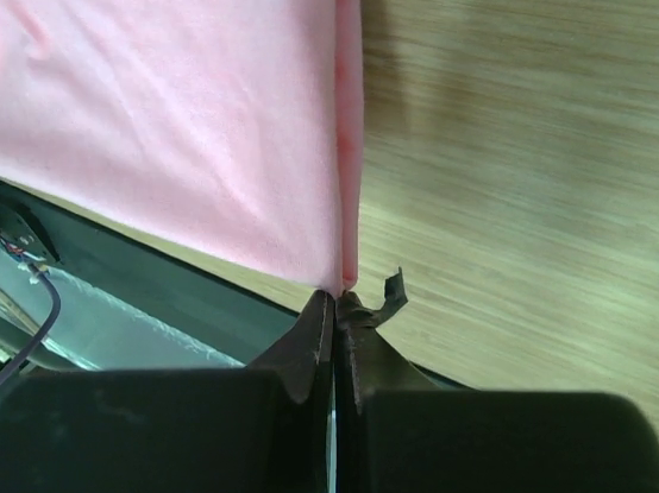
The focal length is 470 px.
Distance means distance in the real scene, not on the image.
Question: Estimate the distance that separates pixel (x=144, y=198) and pixel (x=534, y=334). Tell me briefly.
Answer: Pixel (x=144, y=198) and pixel (x=534, y=334) are 17.5 centimetres apart.

Question: What's the z-distance of pixel (x=350, y=313) from the camera? Tell me briefly.
Answer: The range from the camera to pixel (x=350, y=313) is 11.9 centimetres.

Question: How far does the camera sit from pixel (x=217, y=225)? Tell me briefly.
Answer: The camera depth at pixel (x=217, y=225) is 19.3 centimetres.

Question: What is the depth value of pixel (x=337, y=359)? Tell me briefly.
Answer: In camera coordinates, pixel (x=337, y=359) has a depth of 9.6 centimetres.

Question: Pixel (x=540, y=122) is how far from the camera? Use a full sentence.
Answer: From the viewpoint of this photo, pixel (x=540, y=122) is 12.2 centimetres away.

Question: Length of the straight line joining pixel (x=337, y=359) and pixel (x=350, y=313)? Tell me briefly.
Answer: Straight-line distance, pixel (x=337, y=359) to pixel (x=350, y=313): 2.4 centimetres.

